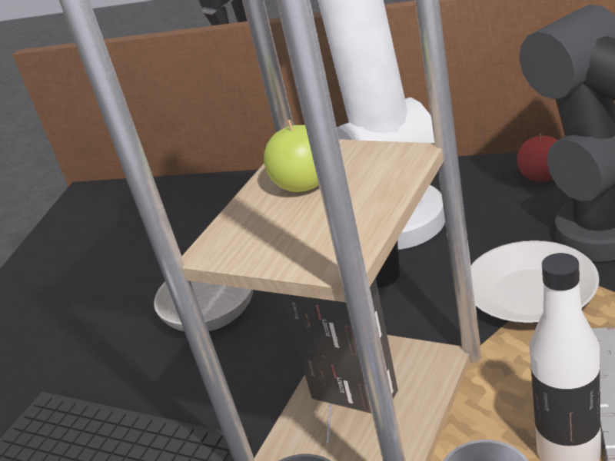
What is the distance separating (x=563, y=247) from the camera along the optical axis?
103.5cm

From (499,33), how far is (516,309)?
43.0 centimetres

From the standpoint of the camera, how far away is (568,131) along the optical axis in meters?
0.982

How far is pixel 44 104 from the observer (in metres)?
1.438

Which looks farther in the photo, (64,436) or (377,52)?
(377,52)

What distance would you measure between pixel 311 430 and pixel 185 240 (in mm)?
485

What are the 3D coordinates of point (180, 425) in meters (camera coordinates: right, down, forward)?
(-0.144, 0.220, 0.927)

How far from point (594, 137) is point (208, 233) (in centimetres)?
49.4

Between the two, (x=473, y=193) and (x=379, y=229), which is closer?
(x=379, y=229)

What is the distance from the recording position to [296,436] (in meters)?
0.877

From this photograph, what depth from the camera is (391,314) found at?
1031mm

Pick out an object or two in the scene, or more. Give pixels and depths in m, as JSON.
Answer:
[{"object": "plate", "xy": [520, 280], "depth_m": 1.028}]

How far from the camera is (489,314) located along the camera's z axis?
0.994 meters

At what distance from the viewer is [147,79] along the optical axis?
4.470 feet

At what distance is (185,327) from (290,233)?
0.421 ft

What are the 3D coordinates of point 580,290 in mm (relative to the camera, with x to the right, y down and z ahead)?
(325, 72, 977)

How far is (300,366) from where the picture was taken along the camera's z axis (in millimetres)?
987

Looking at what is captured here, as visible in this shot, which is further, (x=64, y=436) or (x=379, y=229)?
(x=64, y=436)
